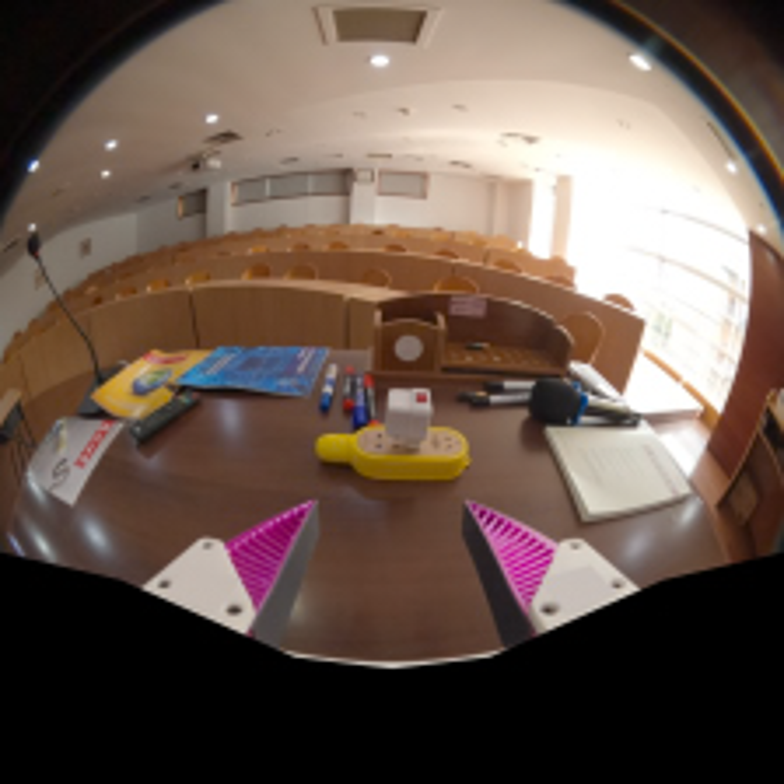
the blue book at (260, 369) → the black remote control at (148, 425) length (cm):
25.3
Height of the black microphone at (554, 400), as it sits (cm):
5.9
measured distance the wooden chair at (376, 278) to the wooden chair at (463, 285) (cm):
71.7
